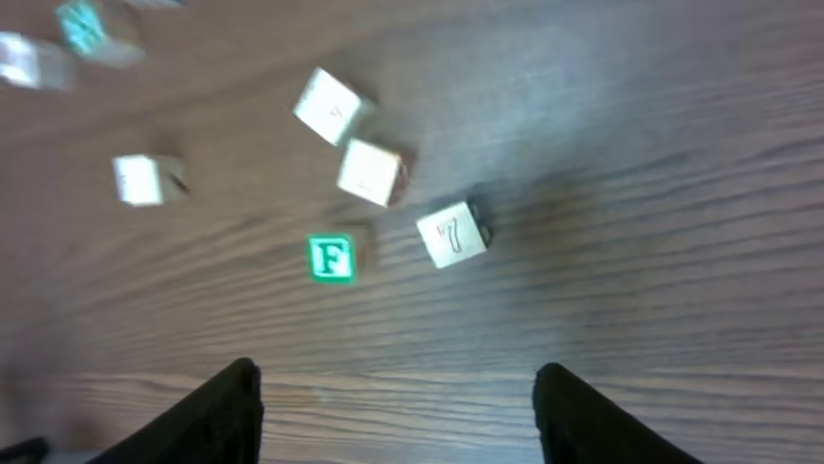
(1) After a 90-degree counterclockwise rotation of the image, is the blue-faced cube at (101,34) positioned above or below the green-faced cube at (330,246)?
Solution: Below
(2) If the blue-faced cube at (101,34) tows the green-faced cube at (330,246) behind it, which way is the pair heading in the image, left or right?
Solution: Left
